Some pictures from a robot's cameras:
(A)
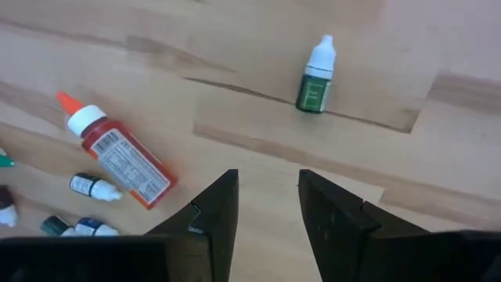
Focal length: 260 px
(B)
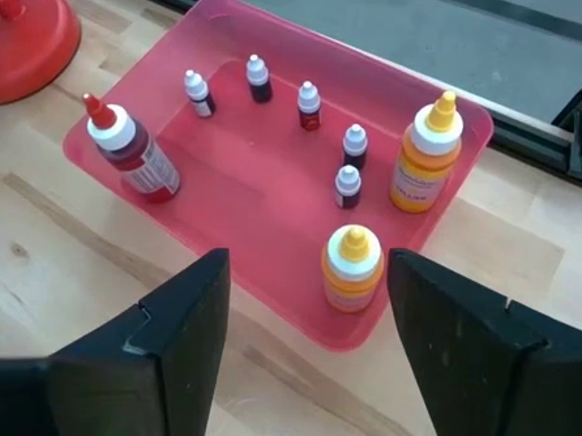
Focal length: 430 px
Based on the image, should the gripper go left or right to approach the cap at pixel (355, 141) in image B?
Right
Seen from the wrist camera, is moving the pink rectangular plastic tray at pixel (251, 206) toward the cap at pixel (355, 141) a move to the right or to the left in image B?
Right
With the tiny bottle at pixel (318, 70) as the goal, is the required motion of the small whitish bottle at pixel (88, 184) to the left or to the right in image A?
Right
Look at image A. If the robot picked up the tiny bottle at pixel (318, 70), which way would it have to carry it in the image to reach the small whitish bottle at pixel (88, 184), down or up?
Down
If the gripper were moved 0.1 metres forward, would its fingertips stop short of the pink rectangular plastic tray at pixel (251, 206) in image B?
Yep
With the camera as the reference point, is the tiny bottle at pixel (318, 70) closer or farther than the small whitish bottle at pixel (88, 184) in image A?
Closer
